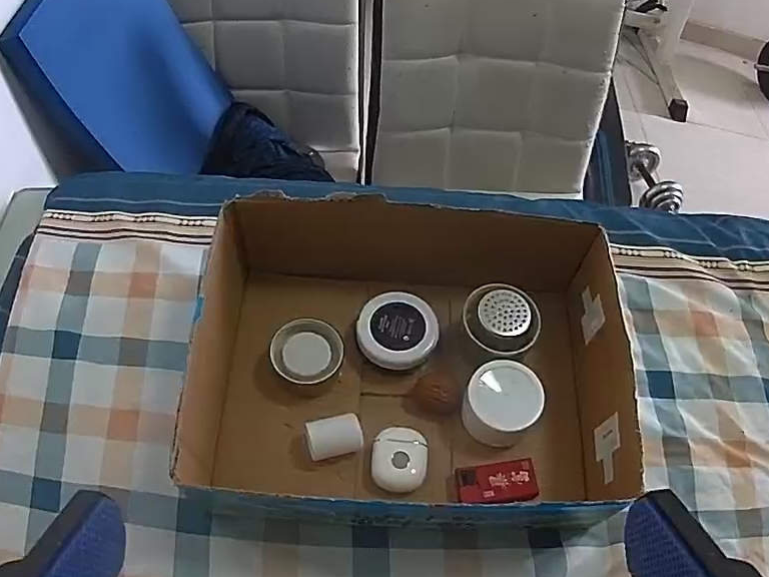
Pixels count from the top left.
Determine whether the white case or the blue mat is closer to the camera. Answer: The white case
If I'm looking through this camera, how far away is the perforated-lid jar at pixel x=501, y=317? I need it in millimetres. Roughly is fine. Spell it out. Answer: Five hundred twenty-six millimetres
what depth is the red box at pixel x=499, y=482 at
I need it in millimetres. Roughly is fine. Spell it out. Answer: Four hundred ninety-five millimetres
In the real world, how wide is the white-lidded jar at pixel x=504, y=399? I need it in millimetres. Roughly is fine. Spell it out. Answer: Seventy-seven millimetres
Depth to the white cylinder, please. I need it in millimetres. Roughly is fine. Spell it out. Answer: Four hundred ninety-six millimetres
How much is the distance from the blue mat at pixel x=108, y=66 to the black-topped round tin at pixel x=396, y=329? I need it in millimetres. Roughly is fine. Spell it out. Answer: Five hundred seventy millimetres
